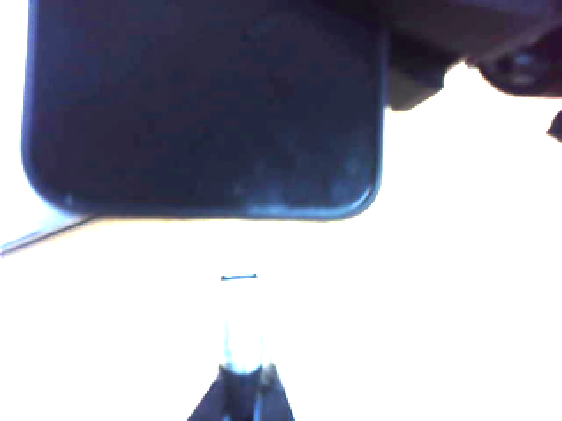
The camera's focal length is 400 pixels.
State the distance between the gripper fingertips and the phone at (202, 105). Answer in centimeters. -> 6.2 cm
